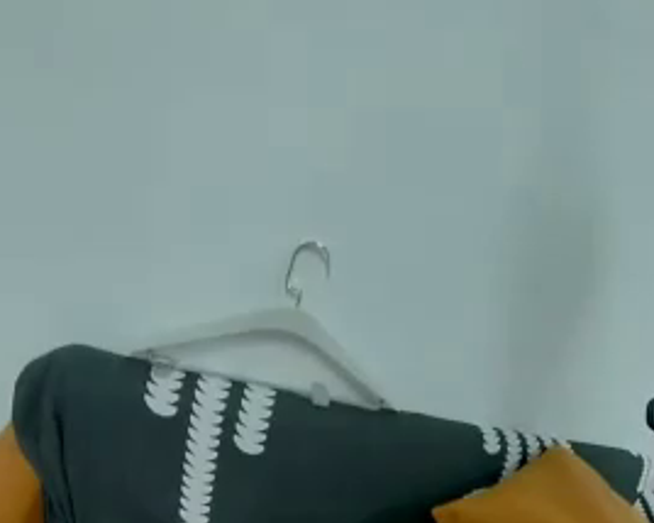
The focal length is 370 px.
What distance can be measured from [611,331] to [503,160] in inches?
19.07

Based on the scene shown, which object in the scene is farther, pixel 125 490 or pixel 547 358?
pixel 547 358

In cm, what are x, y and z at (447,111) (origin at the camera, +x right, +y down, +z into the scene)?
(16.0, -22.2, 52.0)

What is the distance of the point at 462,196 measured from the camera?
0.550m

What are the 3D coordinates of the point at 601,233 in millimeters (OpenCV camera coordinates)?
(517, -87, 605)

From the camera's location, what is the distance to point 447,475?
55.7cm

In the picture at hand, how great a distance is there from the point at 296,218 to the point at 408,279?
189 millimetres

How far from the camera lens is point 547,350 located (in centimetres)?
63.9

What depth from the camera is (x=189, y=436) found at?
46.5 cm

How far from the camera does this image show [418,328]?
58.1 cm

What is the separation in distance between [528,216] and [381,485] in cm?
52.2

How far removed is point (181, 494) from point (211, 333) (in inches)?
9.04

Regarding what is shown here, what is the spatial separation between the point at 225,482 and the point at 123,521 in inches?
6.26

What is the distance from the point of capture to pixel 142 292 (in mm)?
494

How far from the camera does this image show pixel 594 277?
623 mm

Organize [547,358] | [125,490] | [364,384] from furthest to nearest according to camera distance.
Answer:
[547,358], [364,384], [125,490]

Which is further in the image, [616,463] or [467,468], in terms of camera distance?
[616,463]

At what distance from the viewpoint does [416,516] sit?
530mm

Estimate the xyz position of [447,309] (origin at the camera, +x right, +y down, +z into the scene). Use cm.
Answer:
(19.7, 7.3, 58.5)

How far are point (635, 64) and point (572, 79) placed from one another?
172 millimetres

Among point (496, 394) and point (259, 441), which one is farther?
point (496, 394)

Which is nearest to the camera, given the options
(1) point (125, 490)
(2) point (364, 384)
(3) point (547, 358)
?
(1) point (125, 490)

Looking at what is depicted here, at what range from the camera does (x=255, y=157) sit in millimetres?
497
